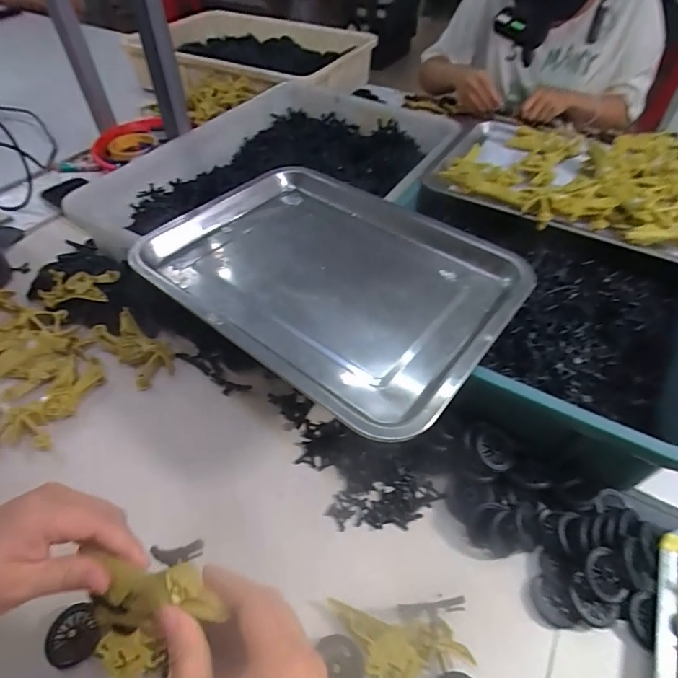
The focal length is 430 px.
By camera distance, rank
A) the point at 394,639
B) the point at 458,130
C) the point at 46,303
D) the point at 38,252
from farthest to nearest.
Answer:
the point at 458,130 > the point at 38,252 > the point at 46,303 > the point at 394,639

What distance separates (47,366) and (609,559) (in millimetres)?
563

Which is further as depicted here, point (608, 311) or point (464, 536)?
point (608, 311)

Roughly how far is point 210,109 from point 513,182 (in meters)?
0.571

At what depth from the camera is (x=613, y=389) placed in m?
0.433

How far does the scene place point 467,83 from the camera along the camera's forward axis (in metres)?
0.836

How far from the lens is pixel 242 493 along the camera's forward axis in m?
0.400

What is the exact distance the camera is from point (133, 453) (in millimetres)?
431

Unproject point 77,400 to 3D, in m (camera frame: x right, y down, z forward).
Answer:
(-0.267, 0.063, 0.436)

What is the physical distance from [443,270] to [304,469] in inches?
9.63

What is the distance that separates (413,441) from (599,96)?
36.31 inches

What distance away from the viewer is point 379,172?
643 millimetres

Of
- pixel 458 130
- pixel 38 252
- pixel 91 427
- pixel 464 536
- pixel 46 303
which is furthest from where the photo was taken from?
pixel 458 130

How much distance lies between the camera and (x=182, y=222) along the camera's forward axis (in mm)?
473

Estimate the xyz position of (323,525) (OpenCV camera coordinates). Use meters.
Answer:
(-0.014, 0.163, 0.374)

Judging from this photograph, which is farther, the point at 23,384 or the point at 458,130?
the point at 458,130

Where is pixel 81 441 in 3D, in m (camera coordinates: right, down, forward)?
(-0.259, 0.104, 0.431)

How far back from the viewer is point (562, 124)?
929mm

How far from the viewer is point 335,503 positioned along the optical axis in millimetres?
386

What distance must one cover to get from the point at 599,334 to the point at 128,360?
51.8 cm

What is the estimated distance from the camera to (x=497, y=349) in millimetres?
484

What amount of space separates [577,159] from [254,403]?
22.16 inches
